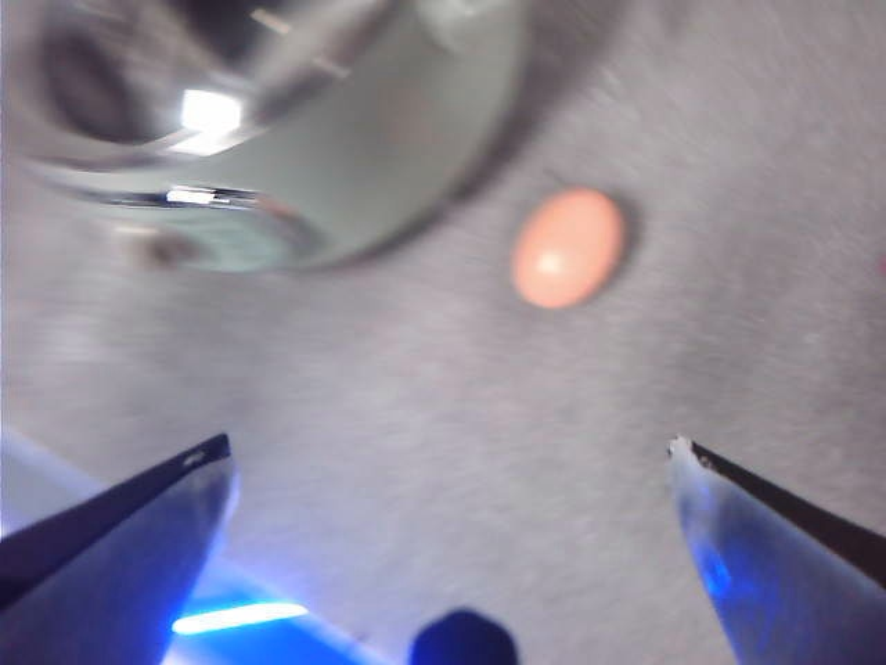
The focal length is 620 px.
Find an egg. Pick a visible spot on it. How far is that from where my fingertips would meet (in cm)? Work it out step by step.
Where the fingertips would meet: pixel (453, 451), depth: about 13.4 cm
Egg: pixel (566, 247), depth: about 28.2 cm
Forward = object depth - fingertip depth = 28.2 - 13.4 = 14.8 cm
Right of the fingertips: about 5.1 cm
Down from the fingertips: about -6.3 cm
Total distance = sqrt(forward^2 + right^2 + down^2) = sqrt(14.8^2 + 5.1^2 + (-6.3)^2) = 16.9 cm
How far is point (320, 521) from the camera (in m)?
0.320
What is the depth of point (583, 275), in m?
0.282
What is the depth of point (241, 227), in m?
0.255
